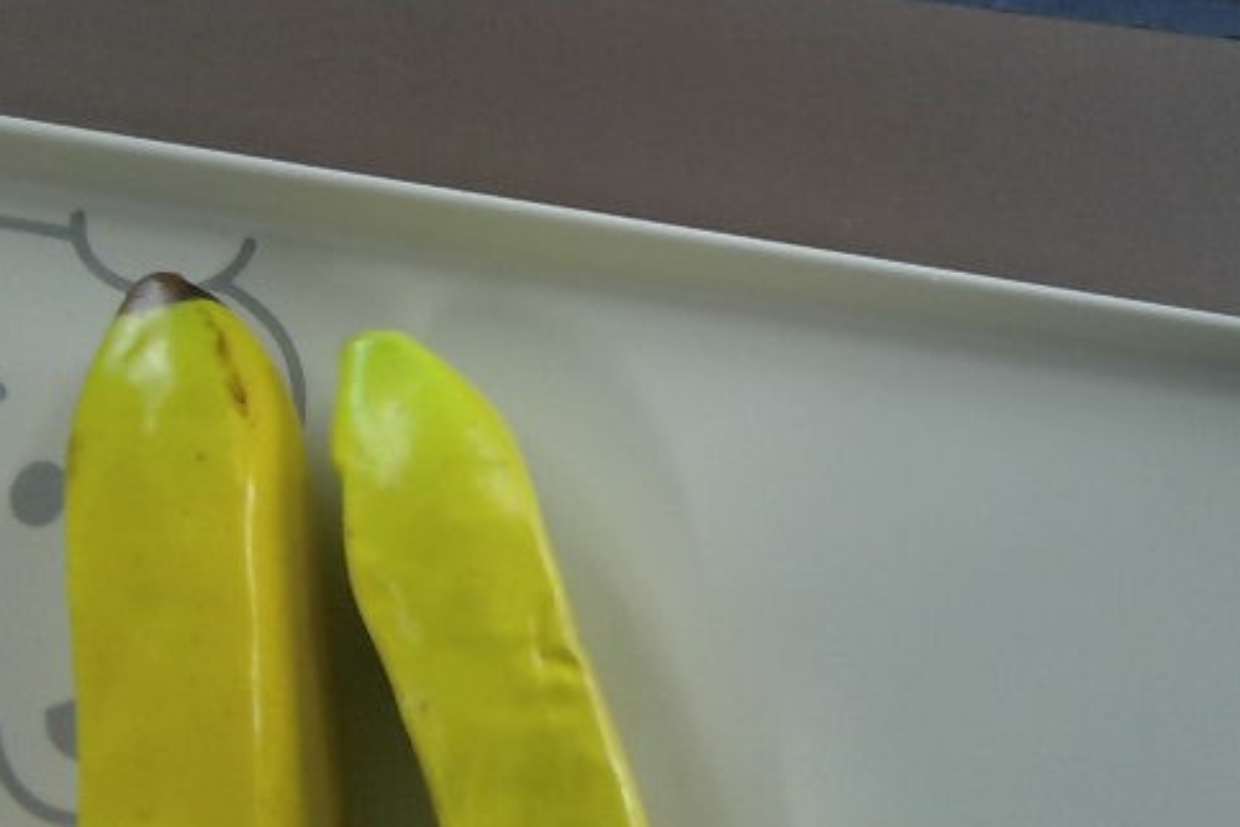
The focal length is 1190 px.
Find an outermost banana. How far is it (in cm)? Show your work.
Location: (209, 756)
Endpoints: (70, 601), (317, 593)
Size in pixels = sqrt((317 - 70)^2 + (601 - 593)^2) = 247 px
Real size: about 3.4 cm
Depth = focal length * real size / size in pixels = 1190 * 3.4 / 247 = 16.4 cm
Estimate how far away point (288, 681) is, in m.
0.170
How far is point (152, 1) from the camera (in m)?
0.222
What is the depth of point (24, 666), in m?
0.192
